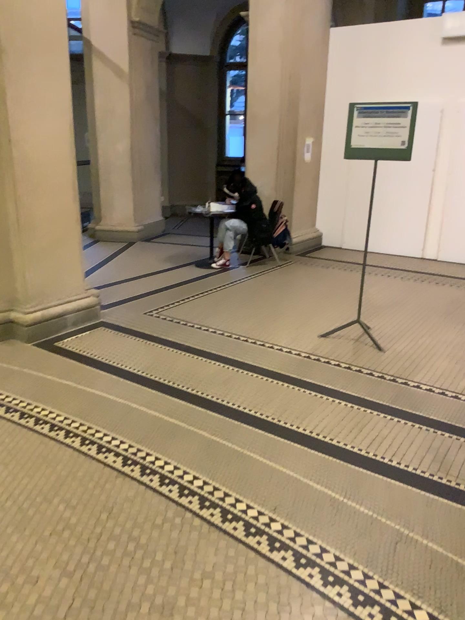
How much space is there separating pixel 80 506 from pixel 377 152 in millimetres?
3056

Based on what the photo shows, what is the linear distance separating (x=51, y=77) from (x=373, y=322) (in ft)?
10.8

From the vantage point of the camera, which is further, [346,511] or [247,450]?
[247,450]

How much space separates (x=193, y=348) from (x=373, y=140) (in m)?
2.05

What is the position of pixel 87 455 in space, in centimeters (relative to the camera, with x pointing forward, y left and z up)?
(258, 72, -76)

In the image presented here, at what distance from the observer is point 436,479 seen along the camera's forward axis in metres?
2.45

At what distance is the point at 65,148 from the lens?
13.3ft

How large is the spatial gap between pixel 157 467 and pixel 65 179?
2576 millimetres

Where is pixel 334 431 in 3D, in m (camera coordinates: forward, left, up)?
(2.86, -0.57, -0.71)

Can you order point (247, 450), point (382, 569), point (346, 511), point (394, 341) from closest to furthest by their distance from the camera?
point (382, 569) → point (346, 511) → point (247, 450) → point (394, 341)

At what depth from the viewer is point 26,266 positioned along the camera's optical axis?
13.1 ft

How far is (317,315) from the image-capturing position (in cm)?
476

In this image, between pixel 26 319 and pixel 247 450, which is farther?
pixel 26 319

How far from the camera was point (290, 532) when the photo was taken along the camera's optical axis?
6.85 feet

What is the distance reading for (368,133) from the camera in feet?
12.4

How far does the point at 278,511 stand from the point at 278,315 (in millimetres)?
2646

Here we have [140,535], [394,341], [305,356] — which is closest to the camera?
[140,535]

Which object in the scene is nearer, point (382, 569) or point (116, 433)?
point (382, 569)

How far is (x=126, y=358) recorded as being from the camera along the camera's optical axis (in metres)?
3.73

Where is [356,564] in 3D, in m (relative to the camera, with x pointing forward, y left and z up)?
(1.94, -0.47, -0.98)

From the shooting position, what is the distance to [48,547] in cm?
198

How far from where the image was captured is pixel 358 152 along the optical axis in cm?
386

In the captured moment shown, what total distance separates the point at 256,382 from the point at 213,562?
1.57 meters
